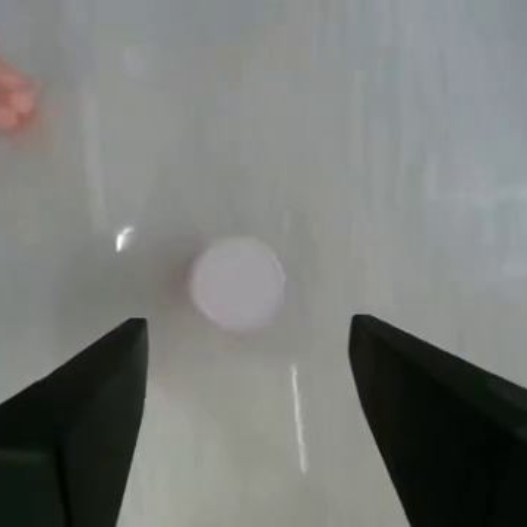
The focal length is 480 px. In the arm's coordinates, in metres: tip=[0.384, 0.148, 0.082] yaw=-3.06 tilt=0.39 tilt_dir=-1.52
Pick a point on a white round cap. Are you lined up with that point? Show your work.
White round cap: pixel (232, 256)
Where the gripper would land: (250, 330)
Gap right in the image ≈ -0.005 m
Gap up in the image ≈ 0.021 m
Image right, in the arm's axes = (cos(yaw), sin(yaw)) = (cos(-3.06), sin(-3.06)) = (-0.997, -0.082)
Image up, in the arm's axes = (-sin(yaw), cos(yaw)) = (0.082, -0.997)
Move = gap right × image right + gap up × image up = -0.005 × (-0.997, -0.082) + 0.021 × (0.082, -0.997) = (0.007, -0.021) m
New position = tip + move = (0.384, 0.148) + (0.007, -0.021) = (0.391, 0.127) m
Length of the move = √(0.007² + (-0.021)²) = 0.022 m
Lined up (within 0.02 m)? 0.022 ≥ 0.02, so no
